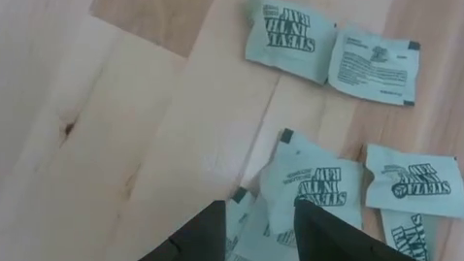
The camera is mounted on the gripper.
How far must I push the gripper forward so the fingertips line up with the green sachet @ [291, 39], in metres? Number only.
0.066
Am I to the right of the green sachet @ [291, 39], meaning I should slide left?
no
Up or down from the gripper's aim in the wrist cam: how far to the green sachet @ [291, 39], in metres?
0.056 up
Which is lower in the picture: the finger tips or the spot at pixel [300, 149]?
the finger tips
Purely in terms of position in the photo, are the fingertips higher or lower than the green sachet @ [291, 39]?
lower
